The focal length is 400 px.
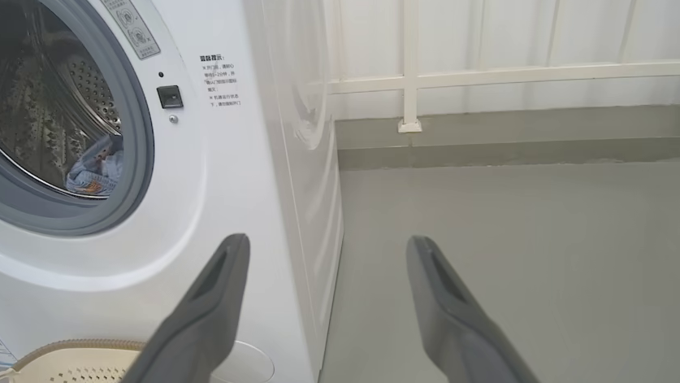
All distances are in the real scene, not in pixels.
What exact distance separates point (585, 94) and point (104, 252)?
1391mm

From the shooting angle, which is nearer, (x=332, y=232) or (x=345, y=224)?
(x=332, y=232)

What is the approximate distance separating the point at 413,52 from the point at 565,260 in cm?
69.9

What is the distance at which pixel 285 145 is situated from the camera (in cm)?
43.0

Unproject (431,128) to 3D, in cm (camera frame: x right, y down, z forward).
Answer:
(28.4, -19.9, 129.6)

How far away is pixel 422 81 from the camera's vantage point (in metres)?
1.232

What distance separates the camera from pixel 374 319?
720 millimetres

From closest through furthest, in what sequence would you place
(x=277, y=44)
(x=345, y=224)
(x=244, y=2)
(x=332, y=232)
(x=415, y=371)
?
1. (x=244, y=2)
2. (x=277, y=44)
3. (x=415, y=371)
4. (x=332, y=232)
5. (x=345, y=224)

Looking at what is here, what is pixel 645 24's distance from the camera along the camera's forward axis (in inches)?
45.35

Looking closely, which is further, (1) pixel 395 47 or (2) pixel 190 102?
(1) pixel 395 47

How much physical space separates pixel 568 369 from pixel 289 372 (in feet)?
1.384

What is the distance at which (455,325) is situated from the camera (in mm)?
81

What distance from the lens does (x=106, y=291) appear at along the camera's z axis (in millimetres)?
506

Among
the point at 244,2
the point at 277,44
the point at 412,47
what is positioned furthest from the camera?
the point at 412,47

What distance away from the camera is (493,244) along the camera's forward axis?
0.886 metres

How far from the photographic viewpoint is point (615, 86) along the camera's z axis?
1.282m

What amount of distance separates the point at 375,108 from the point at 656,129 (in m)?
0.794

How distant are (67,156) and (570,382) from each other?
93.3cm

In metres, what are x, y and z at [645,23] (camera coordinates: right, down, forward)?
(0.840, -0.464, 1.150)

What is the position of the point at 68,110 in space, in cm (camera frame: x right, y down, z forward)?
(-55.1, -16.4, 77.6)

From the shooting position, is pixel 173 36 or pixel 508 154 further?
pixel 508 154

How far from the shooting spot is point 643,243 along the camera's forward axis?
33.38 inches

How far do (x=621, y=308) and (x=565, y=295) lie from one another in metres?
0.086
